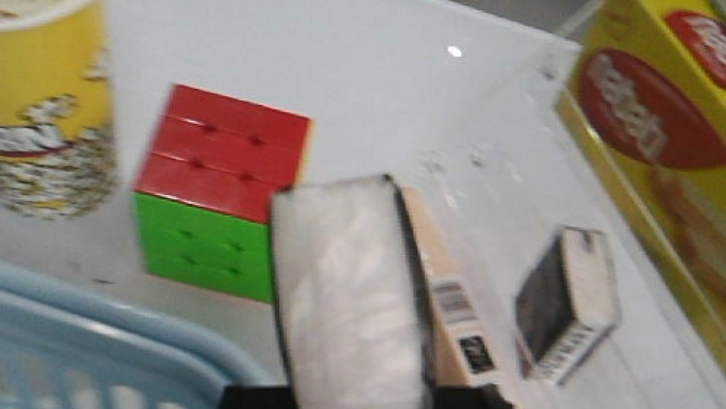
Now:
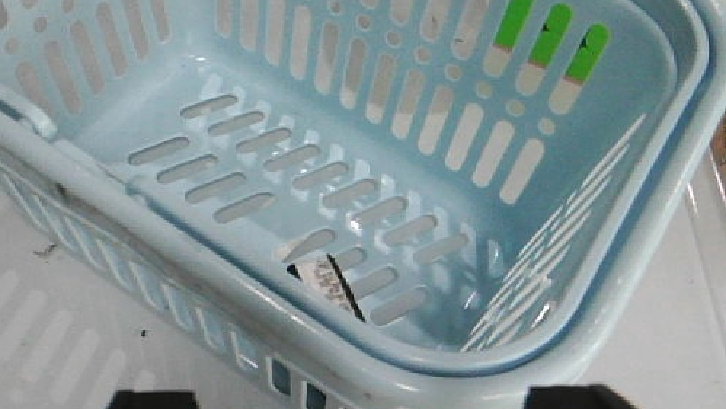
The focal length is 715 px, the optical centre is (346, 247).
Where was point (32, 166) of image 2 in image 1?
out of view
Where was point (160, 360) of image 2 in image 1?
out of view
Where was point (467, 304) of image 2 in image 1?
out of view
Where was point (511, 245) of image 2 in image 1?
out of view
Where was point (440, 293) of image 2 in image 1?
out of view
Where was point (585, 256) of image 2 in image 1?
out of view
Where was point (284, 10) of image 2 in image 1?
out of view
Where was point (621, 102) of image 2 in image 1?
out of view
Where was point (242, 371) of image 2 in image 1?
out of view
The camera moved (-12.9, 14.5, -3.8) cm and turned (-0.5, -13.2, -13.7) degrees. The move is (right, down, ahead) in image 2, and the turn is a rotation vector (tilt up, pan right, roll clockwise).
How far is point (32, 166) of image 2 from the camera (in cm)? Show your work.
Same point in image 1: out of view, so can't triangulate
Depth by eye: about 21.5 cm
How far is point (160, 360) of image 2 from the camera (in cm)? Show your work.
Same point in image 1: out of view, so can't triangulate
Depth by eye: about 38.0 cm
